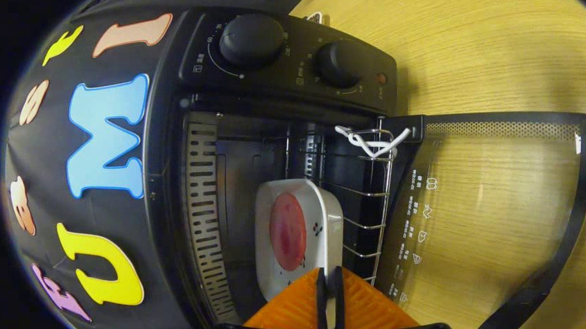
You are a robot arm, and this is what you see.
Input: From the camera, how far is the spot at pixel [471, 190] (millimeters)? Digits only.
Output: 115
Input: In this picture, how far from the camera is the door at [510, 201] (millimeters)? Digits only.
Output: 89
Input: ok so the spot at pixel [416, 275] and the spot at pixel [454, 239], which one is further away from the camera in this shot
Output: spot at pixel [416, 275]
Input: Is the spot at pixel [415, 61] less than 300 mm out from the lens?
Output: yes
Input: Checking: how far is the spot at pixel [260, 36] from my camera right now (millimeters)? Digits only.
Output: 102
Input: From the camera's point of view, is the spot at pixel [168, 239] or the spot at pixel [269, 325] farther away?
Output: spot at pixel [168, 239]
